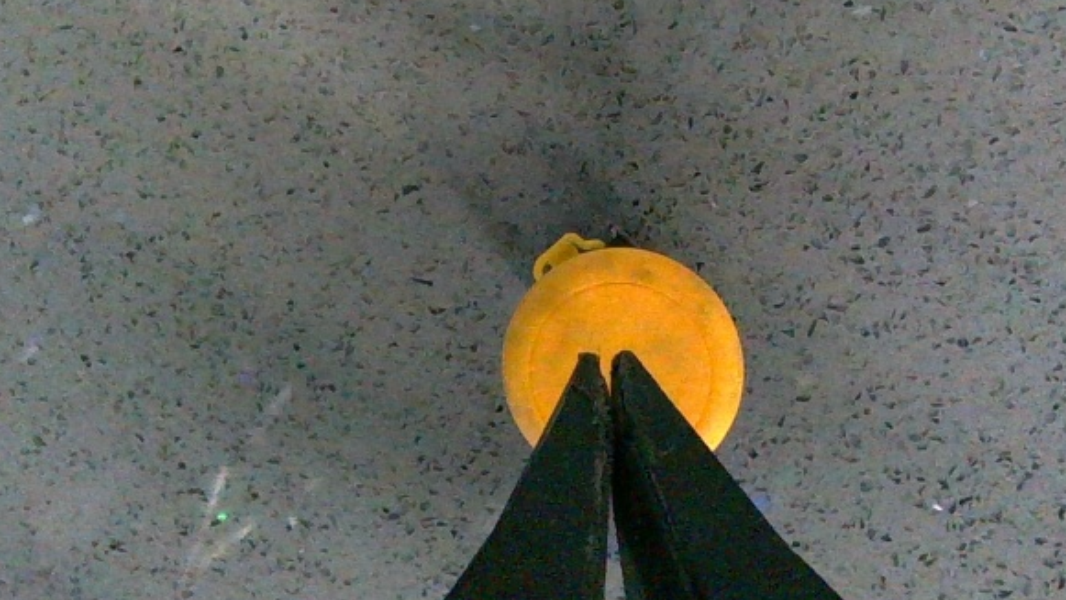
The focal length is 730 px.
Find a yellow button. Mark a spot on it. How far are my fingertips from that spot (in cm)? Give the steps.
Where the fingertips would meet: pixel (606, 374), depth ≈ 10.0 cm
Yellow button: pixel (611, 301), depth ≈ 11.0 cm
Forward = object depth - fingertip depth = 11.0 - 10.0 = 1.0 cm
Right of the fingertips ≈ 0.2 cm
Down from the fingertips ≈ -0.9 cm
Straight-line distance = √(forward² + right² + down²) = √(1.0² + 0.2² + (-0.9)²) = 1.4 cm
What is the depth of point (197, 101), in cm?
19.7
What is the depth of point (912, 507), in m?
0.170
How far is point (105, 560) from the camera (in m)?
0.202
